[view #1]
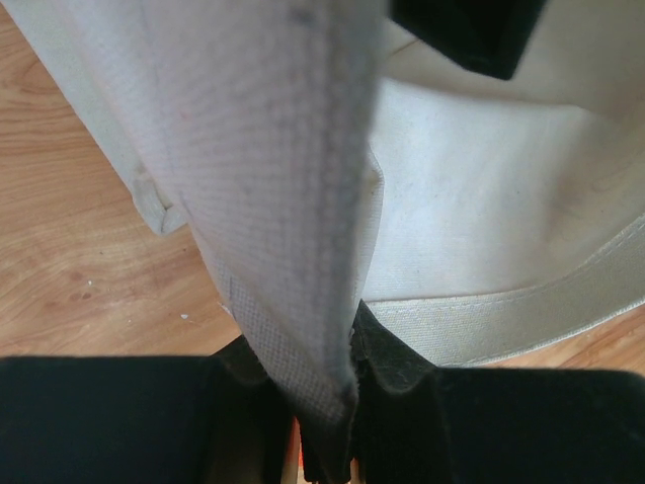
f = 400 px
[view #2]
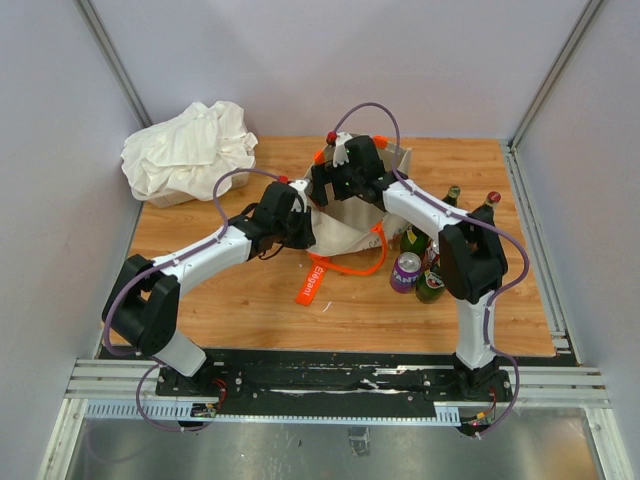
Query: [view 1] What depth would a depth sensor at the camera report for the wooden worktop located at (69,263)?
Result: Approx. 0.204m.
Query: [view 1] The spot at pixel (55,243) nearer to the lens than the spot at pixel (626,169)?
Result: No.
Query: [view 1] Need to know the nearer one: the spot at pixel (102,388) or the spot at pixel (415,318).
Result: The spot at pixel (102,388).
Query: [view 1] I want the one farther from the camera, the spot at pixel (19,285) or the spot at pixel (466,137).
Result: The spot at pixel (19,285).
